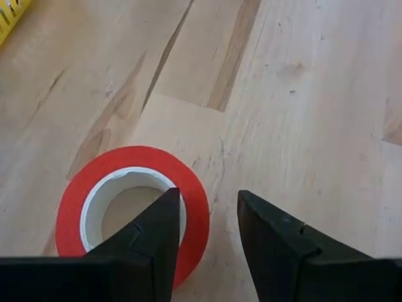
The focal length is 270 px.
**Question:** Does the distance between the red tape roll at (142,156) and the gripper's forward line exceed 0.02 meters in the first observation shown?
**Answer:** Yes

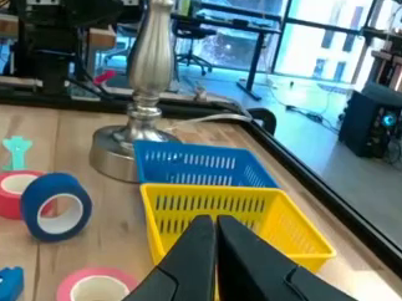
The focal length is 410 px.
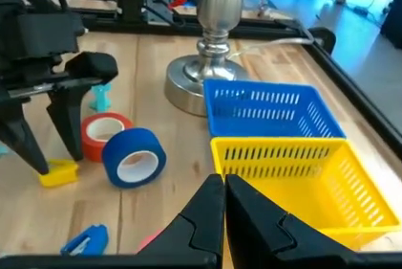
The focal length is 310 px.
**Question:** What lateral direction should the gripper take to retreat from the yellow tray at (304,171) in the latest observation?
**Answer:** Left

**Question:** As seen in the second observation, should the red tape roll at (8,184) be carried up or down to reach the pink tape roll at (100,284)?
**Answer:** Down

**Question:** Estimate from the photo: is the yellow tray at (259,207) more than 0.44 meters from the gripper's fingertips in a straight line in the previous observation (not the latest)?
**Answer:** No

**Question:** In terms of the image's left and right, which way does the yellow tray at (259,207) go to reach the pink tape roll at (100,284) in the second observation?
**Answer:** Left

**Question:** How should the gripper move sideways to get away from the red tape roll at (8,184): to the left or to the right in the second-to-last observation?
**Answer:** Right

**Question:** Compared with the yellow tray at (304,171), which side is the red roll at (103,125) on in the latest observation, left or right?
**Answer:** Left

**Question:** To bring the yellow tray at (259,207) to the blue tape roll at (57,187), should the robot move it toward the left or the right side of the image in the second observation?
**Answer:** Left

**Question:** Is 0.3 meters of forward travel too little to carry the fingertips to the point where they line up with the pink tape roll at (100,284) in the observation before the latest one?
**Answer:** No

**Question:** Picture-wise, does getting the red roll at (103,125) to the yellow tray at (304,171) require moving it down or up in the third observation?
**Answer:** Down

